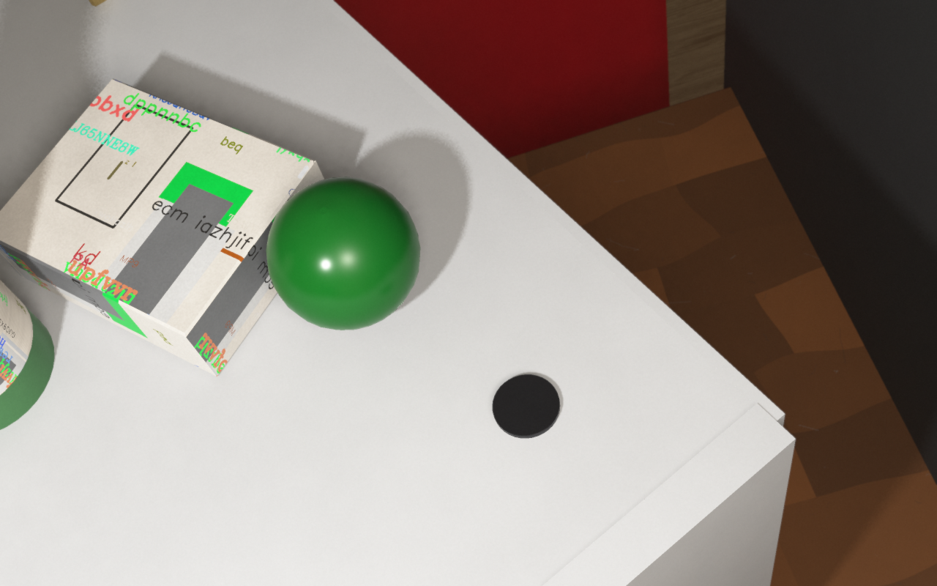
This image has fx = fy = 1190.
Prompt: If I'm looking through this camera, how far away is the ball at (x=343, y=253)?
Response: 13.3 inches.

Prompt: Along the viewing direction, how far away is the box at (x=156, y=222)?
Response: 14.7 inches.

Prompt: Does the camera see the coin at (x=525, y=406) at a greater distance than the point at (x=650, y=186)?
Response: No.

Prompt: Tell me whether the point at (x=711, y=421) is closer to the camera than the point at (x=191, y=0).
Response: Yes.

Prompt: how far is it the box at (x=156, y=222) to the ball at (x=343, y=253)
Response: 2.9 inches.

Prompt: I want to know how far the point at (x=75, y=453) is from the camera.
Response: 14.5 inches.

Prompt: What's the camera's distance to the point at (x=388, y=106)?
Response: 16.5 inches.

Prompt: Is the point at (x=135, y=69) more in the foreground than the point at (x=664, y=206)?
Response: Yes.

